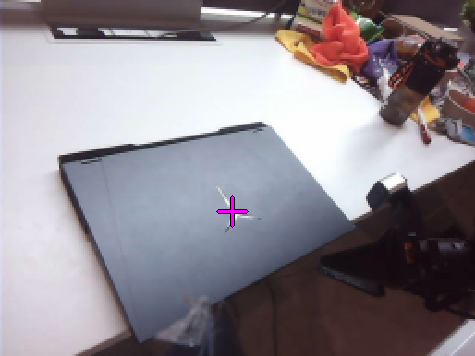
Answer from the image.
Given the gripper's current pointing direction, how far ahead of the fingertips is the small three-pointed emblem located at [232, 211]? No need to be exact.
333 mm
